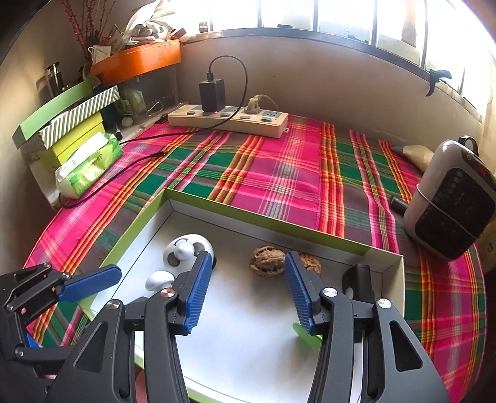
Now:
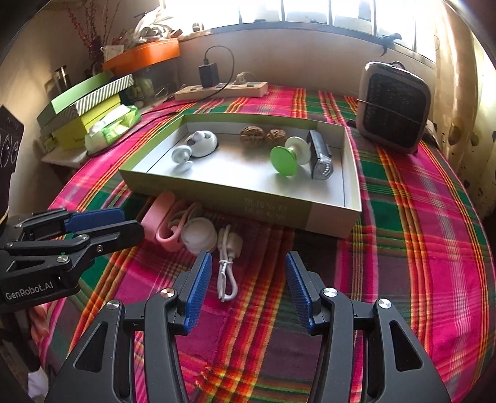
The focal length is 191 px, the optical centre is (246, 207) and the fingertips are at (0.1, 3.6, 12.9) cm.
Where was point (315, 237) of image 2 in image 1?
out of view
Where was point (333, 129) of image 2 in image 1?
[383, 255]
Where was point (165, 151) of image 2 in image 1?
[139, 249]
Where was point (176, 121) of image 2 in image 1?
[153, 201]
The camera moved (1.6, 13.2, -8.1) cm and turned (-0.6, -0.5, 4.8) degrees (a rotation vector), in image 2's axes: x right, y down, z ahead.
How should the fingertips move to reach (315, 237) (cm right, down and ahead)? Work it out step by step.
In image 1: out of view, so can't triangulate
Depth ≈ 14.9 cm
Right of the camera ≈ 5.7 cm
Down from the camera ≈ 2.4 cm
Offset = (right, down, depth) − fingertips = (5.7, 2.4, 14.9) − (0.1, 3.6, 12.9) = (5.6, -1.2, 2.0) cm
If I closed now, would that point be between the fingertips? no
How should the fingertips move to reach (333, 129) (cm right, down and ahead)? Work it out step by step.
In image 1: (383, 255)
Lens distortion: too large to triangulate
Depth ≈ 21.1 cm
Right of the camera ≈ 11.1 cm
Down from the camera ≈ -10.0 cm
Offset = (right, down, depth) − fingertips = (11.1, -10.0, 21.1) − (0.1, 3.6, 12.9) = (11.0, -13.6, 8.2) cm
If I closed now, would that point be between the fingertips? no
